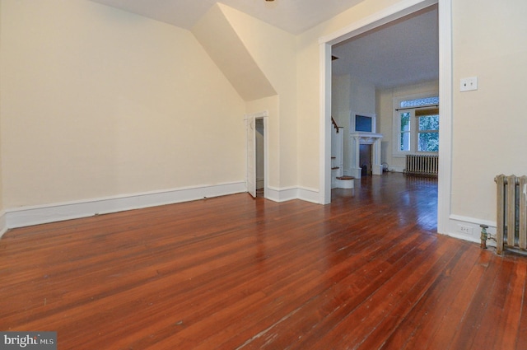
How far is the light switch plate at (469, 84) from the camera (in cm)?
238.9
